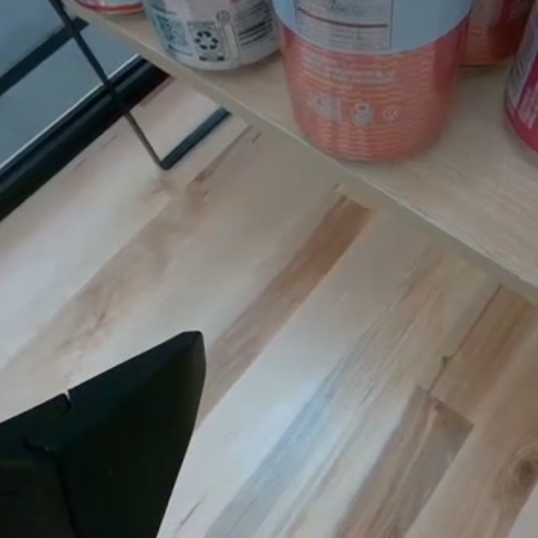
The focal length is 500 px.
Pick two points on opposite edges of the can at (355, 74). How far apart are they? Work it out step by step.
True size: about 5.8 cm
Edges: (286, 74), (457, 74)
Apparent size = 457 - 286 = 171 px
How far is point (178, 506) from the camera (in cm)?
27.6
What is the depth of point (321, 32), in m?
0.143
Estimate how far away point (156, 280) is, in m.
0.334
